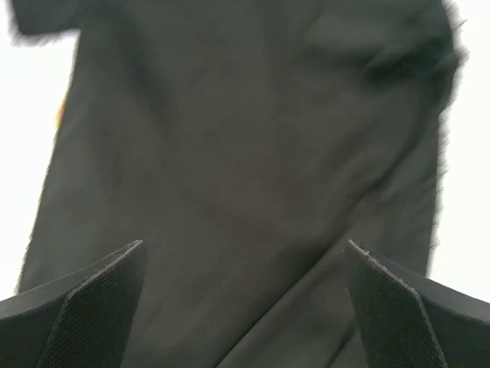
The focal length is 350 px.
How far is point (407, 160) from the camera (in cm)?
31.0
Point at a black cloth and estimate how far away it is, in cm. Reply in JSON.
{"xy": [246, 130], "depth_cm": 32.8}
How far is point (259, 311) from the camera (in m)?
0.313
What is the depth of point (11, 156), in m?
0.353
